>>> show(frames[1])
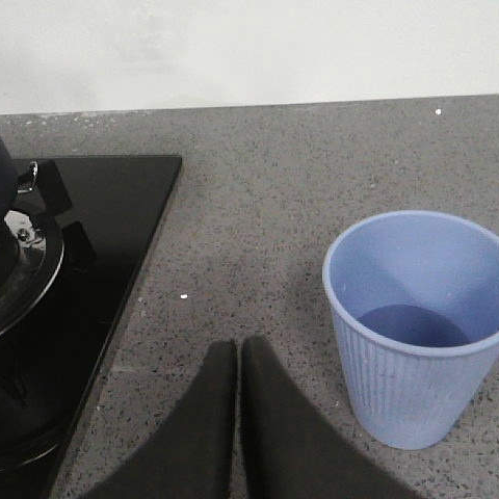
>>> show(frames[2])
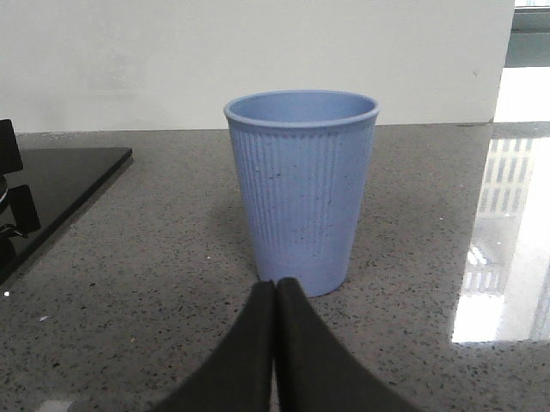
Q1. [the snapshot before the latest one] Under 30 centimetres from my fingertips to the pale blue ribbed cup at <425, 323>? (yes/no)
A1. Yes.

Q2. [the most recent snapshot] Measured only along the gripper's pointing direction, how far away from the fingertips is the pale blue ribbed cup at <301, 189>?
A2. 9.2 centimetres or so.

